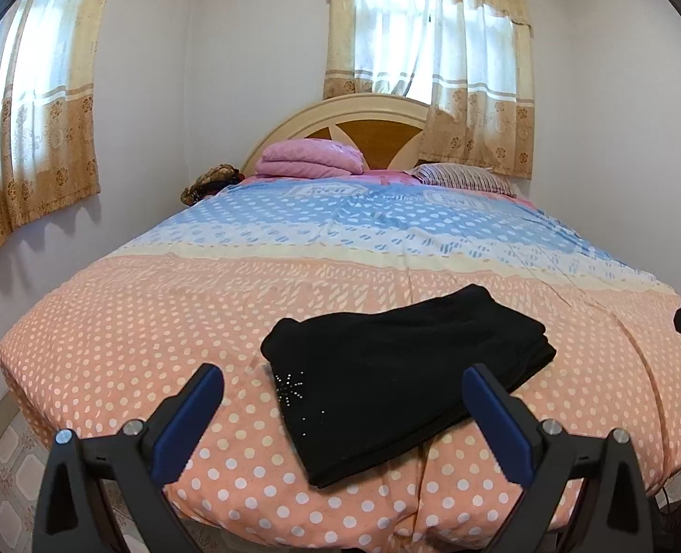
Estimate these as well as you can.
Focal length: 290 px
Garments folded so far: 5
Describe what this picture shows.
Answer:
A gripper faces a folded black garment lying on a bed with a polka-dot cover, in a room with pale walls and curtained windows.
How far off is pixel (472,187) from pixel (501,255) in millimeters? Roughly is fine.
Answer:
1065
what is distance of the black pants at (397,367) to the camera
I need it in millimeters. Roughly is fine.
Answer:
237
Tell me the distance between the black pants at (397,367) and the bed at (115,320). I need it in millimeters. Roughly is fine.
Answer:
386
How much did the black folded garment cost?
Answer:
I can't tell its price from the photo.
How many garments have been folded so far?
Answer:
5 garments
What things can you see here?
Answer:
I can see a bed with a headboard, a folded black garment, pillows, curtains, windows and two gripper jaws.
